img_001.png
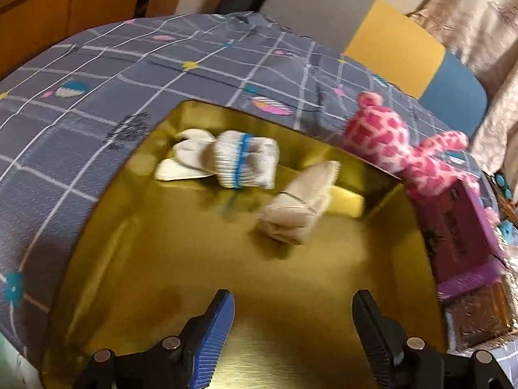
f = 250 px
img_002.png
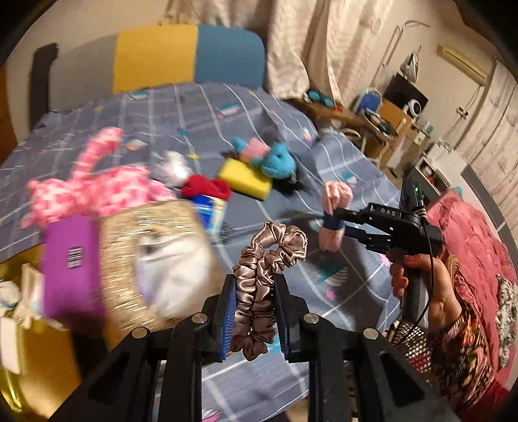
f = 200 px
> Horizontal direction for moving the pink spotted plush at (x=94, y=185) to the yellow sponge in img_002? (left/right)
Right.
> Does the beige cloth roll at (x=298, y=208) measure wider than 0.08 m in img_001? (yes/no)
No.
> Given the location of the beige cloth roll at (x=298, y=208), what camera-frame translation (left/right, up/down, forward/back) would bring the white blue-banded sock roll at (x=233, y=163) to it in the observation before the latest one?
Right: 0.055 m, down: 0.037 m, forward: 0.021 m.
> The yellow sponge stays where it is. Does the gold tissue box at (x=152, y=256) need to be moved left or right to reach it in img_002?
Right.
